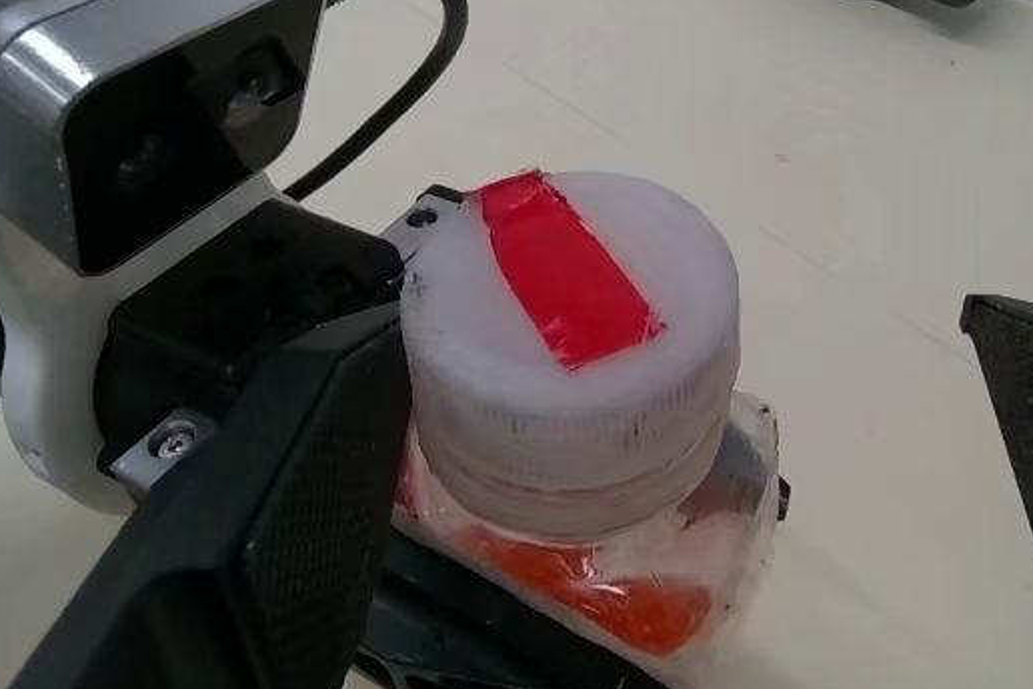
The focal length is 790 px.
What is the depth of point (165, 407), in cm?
11.9
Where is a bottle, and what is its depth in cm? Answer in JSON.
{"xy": [593, 465], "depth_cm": 8.8}
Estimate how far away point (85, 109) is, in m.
0.085
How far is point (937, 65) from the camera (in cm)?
54.1
